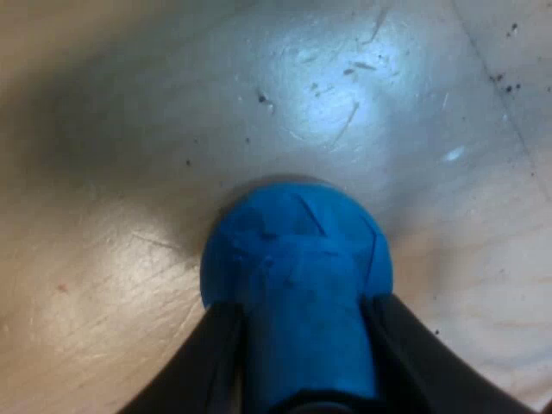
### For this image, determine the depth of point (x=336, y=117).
12.9 centimeters.

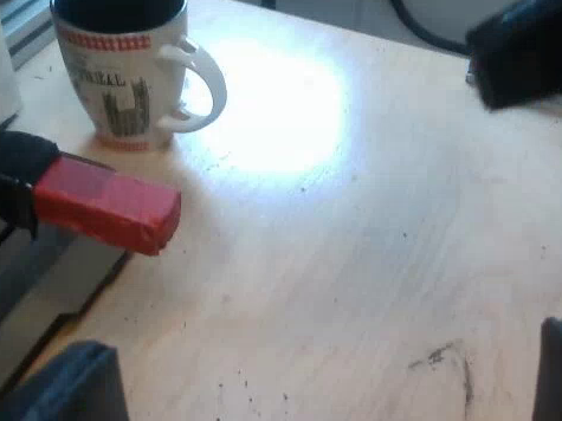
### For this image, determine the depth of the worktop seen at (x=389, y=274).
42.7 centimeters.

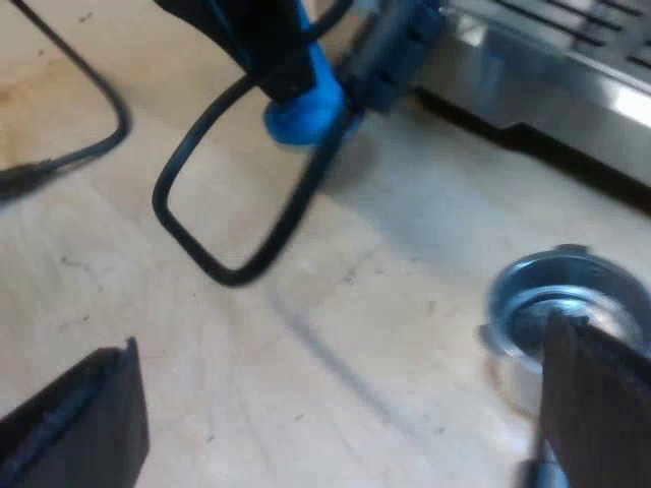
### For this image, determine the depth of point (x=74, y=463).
8.2 centimeters.

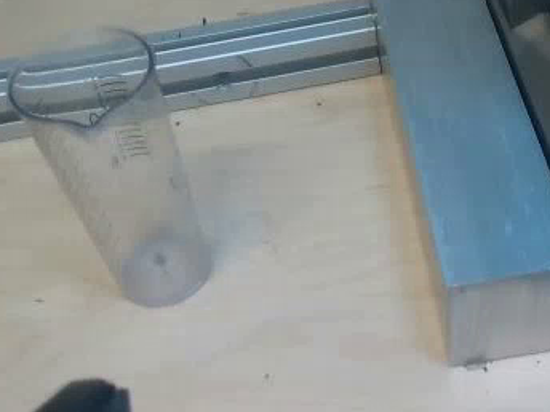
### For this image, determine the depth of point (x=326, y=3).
49.9 centimeters.

